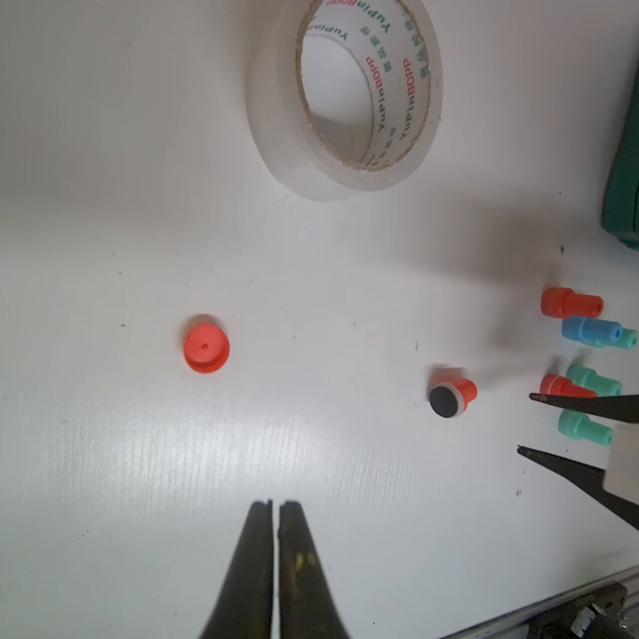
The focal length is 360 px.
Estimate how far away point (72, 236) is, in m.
0.175
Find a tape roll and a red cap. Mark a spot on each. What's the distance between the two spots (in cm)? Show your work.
Tape roll: at (279, 138), depth: about 17.9 cm
Red cap: at (206, 346), depth: about 20.6 cm
Gap in the image plane: about 10.9 cm
Depth gap = 20.6 - 17.9 = 2.7 cm
Straight-line distance = sqrt(gap in the image plane^2 + depth gap^2) = sqrt(10.9^2 + 2.7^2) = 11.2 cm
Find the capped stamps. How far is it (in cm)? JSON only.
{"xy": [572, 303], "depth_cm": 30.7}
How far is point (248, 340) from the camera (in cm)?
21.9
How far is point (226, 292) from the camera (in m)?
0.209
